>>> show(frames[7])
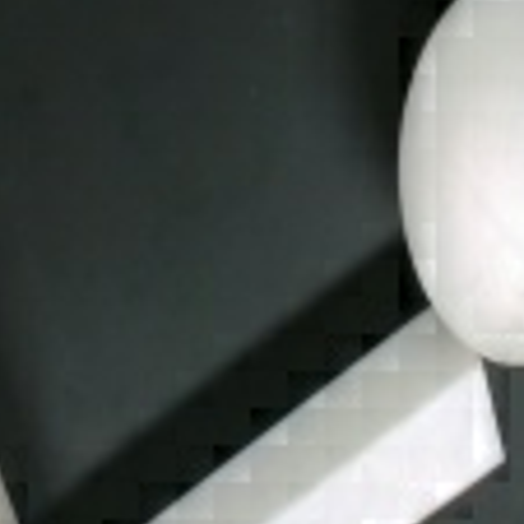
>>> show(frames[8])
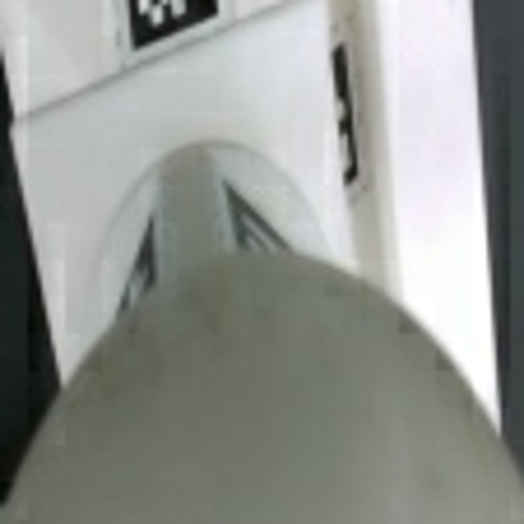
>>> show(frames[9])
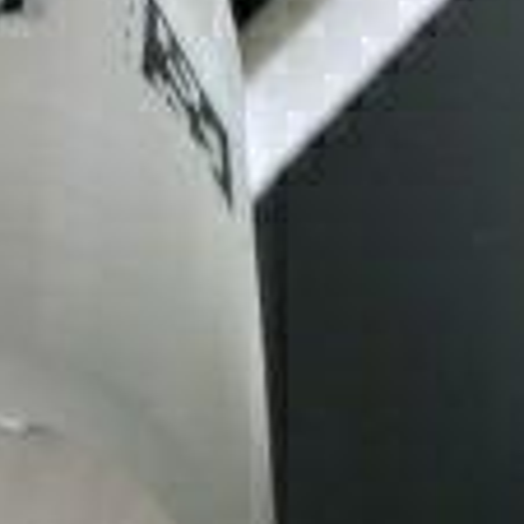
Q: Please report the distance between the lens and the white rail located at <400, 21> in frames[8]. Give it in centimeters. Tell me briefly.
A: Roughly 16.3 cm.
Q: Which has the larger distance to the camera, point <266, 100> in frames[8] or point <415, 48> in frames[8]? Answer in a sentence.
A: Point <415, 48> in frames[8] is the more distant one.
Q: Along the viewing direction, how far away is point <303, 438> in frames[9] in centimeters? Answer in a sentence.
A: Its depth is about 30.6 cm.
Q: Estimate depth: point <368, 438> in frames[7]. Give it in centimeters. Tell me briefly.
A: 22.2 cm, roughly.
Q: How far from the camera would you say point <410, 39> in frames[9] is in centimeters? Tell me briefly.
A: Approximately 27.1 cm.
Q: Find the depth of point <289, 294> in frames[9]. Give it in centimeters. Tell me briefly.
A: Approximately 28.7 cm.
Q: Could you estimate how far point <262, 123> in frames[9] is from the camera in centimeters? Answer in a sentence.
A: I'd say 23.4 cm.
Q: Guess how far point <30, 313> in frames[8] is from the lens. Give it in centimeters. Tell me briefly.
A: About 19.8 cm from the camera.
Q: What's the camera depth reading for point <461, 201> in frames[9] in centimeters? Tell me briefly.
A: Around 29.4 cm.
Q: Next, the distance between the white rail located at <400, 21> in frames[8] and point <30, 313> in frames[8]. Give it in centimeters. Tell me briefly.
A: 10.7 cm or so.
